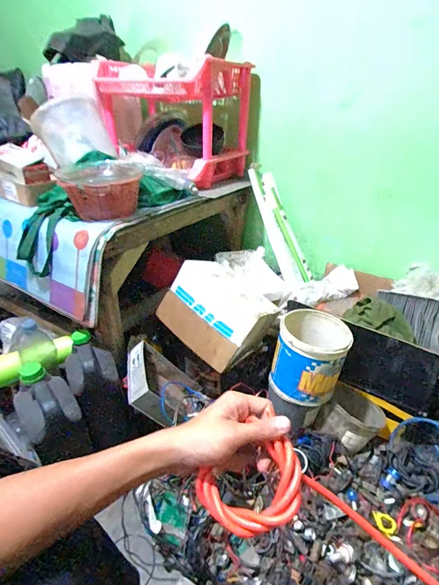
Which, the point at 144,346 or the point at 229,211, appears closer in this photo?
the point at 144,346

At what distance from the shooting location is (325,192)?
3.783 feet

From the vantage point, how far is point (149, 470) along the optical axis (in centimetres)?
32.1

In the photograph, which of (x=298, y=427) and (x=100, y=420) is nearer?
(x=100, y=420)

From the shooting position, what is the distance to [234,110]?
111.9 cm

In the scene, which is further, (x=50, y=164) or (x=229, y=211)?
(x=229, y=211)

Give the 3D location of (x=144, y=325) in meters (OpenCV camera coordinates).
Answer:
(-0.228, 0.099, 0.989)

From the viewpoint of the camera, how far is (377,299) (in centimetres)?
92.1

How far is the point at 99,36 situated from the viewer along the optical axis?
109.1 centimetres

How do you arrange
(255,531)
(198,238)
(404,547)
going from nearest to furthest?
(255,531) → (404,547) → (198,238)

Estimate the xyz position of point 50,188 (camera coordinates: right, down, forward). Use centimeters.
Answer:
(-47.9, -29.5, 92.0)

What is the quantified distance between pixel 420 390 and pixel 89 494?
2.878ft

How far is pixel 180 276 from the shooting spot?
93.5 centimetres

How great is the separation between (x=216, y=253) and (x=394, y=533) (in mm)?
946

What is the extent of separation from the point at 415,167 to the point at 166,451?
105.5 cm

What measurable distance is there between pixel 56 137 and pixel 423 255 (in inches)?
47.46

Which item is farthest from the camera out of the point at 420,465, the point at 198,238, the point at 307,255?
the point at 307,255

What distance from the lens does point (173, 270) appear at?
1027mm

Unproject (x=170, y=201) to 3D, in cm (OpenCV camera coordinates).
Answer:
(-14.2, -26.5, 94.8)

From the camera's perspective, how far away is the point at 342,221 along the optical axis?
3.790 feet

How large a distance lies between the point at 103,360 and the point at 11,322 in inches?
17.41

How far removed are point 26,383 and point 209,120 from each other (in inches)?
33.45

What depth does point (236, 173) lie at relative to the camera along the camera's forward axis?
3.895 feet
